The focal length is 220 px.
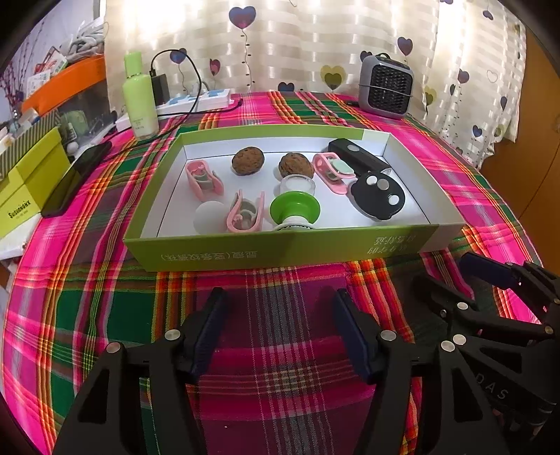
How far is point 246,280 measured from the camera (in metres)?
0.131

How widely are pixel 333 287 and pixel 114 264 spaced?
164 millimetres

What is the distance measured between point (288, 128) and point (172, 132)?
0.205m

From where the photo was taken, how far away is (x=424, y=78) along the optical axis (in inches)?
14.95

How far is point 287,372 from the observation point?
9.8 cm

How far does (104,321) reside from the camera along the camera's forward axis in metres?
0.104

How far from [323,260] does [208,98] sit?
1.226 ft

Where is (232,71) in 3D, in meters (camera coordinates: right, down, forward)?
(-0.115, -0.406, 0.401)

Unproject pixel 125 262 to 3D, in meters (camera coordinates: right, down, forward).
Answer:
(-0.119, 0.019, 0.134)

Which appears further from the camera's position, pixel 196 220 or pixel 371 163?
pixel 371 163

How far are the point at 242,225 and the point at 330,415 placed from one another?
0.125 meters

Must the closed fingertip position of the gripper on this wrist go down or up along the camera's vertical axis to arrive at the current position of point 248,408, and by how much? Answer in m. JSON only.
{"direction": "down", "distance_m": 0.052}

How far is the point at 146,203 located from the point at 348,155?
18.1cm

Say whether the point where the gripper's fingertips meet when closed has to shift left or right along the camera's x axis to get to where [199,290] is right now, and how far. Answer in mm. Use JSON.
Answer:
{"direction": "left", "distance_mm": 50}

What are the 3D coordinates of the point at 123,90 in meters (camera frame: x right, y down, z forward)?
(-0.236, -0.222, 0.201)

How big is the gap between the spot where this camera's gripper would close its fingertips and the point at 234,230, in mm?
48

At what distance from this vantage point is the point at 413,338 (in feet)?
0.346

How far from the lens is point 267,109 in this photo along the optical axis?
1.108ft

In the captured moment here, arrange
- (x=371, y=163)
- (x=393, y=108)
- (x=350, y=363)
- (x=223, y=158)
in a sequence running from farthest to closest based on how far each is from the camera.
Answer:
(x=393, y=108)
(x=223, y=158)
(x=371, y=163)
(x=350, y=363)

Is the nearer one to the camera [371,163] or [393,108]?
[371,163]

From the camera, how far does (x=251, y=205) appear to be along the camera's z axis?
0.151 meters

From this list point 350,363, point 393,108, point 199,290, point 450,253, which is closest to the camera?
point 350,363

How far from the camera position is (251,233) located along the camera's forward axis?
0.108 meters

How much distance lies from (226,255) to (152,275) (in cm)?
6.1

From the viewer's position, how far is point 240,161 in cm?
18.2

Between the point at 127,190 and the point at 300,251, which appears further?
the point at 127,190

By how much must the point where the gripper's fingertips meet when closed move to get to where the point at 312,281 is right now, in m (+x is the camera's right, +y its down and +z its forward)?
(0.021, -0.008, 0.002)
